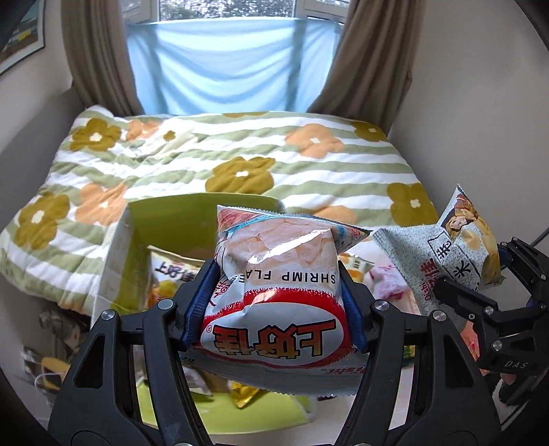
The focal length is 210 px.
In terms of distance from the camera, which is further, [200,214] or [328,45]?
[328,45]

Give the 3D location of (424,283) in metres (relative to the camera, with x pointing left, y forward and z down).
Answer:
(-0.111, 0.119, 0.053)

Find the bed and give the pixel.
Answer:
(308, 164)

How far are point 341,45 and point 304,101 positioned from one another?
511mm

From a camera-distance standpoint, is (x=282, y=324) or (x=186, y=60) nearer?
(x=282, y=324)

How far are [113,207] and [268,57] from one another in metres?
1.187

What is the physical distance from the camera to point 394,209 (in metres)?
0.713

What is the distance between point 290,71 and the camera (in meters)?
1.158

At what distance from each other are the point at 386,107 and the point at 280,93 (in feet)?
2.386

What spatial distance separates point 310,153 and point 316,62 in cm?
78.6

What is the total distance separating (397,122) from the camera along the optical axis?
1.153 m

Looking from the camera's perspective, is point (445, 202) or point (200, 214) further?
point (445, 202)

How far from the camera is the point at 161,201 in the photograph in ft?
0.960

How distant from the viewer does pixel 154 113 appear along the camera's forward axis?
46.59 inches

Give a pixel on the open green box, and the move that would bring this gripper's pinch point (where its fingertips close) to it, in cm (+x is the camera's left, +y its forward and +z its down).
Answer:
(164, 223), offset (17.7, 18.1, -1.5)

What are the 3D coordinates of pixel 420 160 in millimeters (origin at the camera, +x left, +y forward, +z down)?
(-857, 993, -298)

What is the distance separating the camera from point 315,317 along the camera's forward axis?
0.069m

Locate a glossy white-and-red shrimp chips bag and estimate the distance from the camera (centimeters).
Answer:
(274, 274), 8.0 centimeters

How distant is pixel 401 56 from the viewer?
87.4 centimetres

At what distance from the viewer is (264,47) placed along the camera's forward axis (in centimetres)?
100.9
